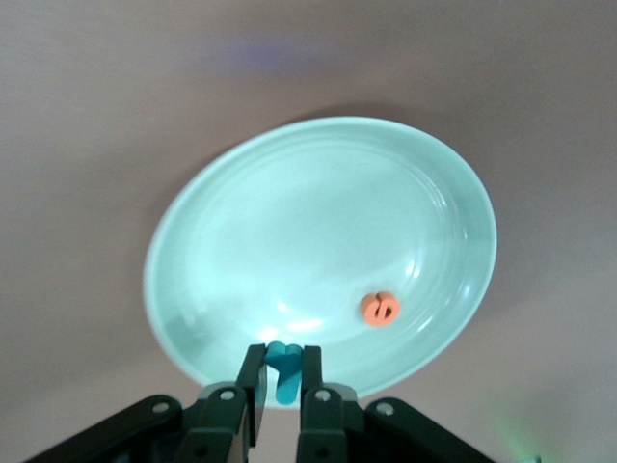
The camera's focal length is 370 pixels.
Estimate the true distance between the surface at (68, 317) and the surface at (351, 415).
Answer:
The distance from the surface at (68, 317) to the surface at (351, 415) is 19.1 cm.
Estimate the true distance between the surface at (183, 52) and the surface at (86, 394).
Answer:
The distance from the surface at (183, 52) to the surface at (86, 394) is 23.6 cm.
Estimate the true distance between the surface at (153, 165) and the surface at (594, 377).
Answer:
The distance from the surface at (153, 165) to the surface at (594, 377) is 42.4 cm.
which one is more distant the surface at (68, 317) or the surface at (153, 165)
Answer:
Of the surface at (68, 317) and the surface at (153, 165), the one sitting further away is the surface at (68, 317).
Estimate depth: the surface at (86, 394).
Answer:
From the viewpoint of this photo, the surface at (86, 394) is 25.7 cm away.
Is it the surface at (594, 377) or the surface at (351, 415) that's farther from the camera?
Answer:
Measured from the camera, the farther of the surface at (594, 377) and the surface at (351, 415) is the surface at (594, 377).
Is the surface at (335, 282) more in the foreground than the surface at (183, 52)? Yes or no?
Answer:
No
